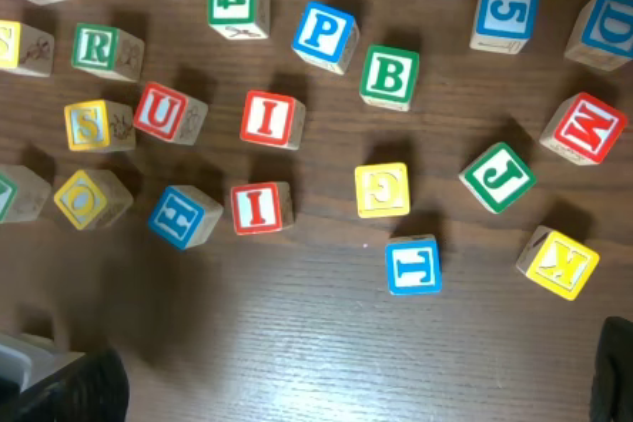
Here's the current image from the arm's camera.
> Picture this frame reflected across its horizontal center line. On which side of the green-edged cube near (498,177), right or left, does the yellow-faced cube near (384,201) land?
left
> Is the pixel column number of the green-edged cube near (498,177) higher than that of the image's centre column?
yes
